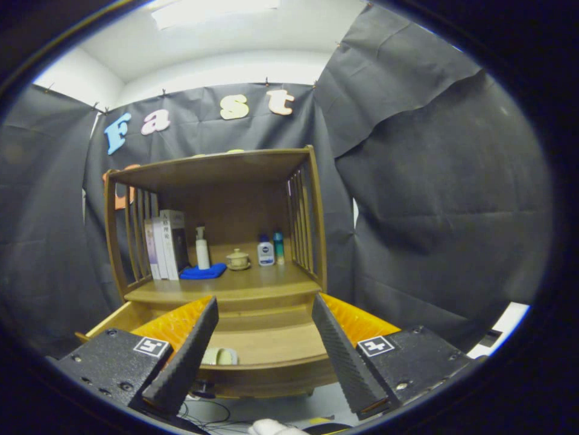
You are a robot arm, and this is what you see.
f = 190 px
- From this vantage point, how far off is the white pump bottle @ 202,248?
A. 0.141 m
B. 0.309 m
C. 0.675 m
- C
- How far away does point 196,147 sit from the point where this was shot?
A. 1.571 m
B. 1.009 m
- B
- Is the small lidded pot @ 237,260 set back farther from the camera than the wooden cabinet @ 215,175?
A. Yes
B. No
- A
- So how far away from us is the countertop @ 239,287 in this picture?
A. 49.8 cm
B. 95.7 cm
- A
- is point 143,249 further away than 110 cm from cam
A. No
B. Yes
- A
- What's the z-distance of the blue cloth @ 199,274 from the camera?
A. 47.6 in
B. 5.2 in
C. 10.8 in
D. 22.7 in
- D
